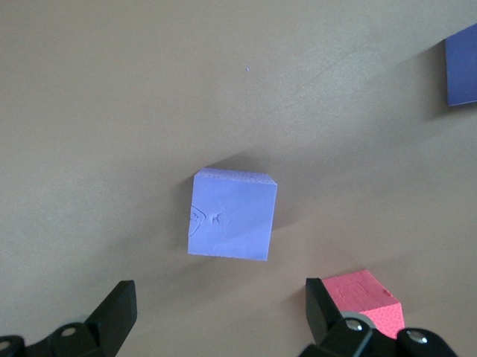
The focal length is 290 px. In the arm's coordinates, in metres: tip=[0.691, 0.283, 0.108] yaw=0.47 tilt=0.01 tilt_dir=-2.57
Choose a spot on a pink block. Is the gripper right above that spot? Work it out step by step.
Pink block: at (356, 291)
Going straight down, the gripper lands at: (225, 251)
Error right in the picture: about 0.111 m
Error up in the picture: about -0.050 m
Picture right, in the arm's axes = (cos(yaw), sin(yaw)) = (cos(0.47), sin(0.47)) = (0.892, 0.453)
Picture up, in the arm's axes = (-sin(yaw), cos(yaw)) = (-0.453, 0.892)
Move = error right * picture right + error up * picture up = 0.111 * (0.892, 0.453) + (-0.050) * (-0.453, 0.892) = (0.122, 0.006) m
New position = tip + move = (0.691, 0.283) + (0.122, 0.006) = (0.813, 0.289) m
Distance to move = sqrt(0.122^2 + 0.006^2) = 0.122 m
Lined up (within 0.02 m)? 0.122 >= 0.02, so no
